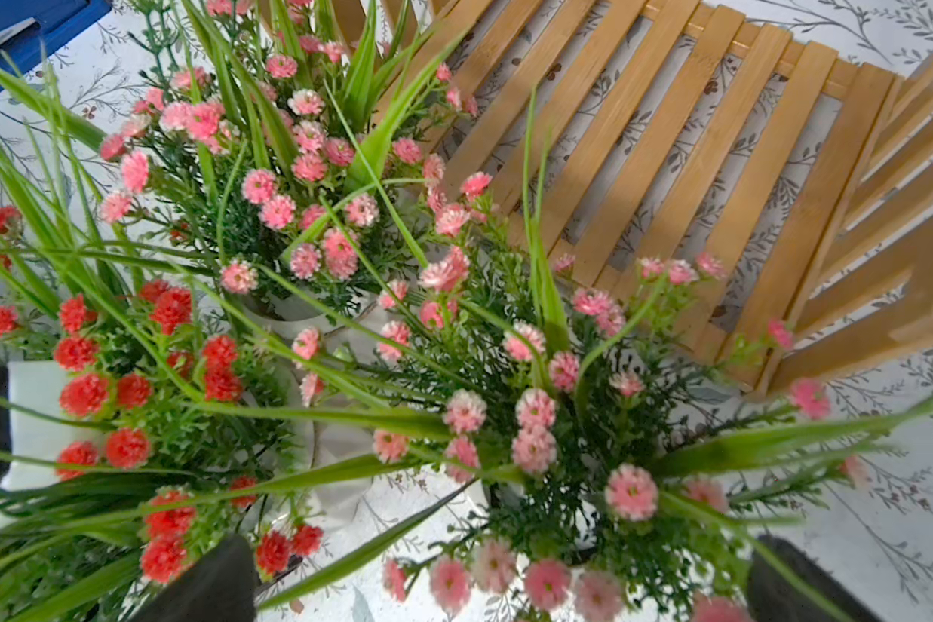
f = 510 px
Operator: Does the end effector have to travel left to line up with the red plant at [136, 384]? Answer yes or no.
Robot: yes
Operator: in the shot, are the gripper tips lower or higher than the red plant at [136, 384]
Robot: lower
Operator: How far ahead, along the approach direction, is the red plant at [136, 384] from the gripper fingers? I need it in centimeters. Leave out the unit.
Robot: 6.0
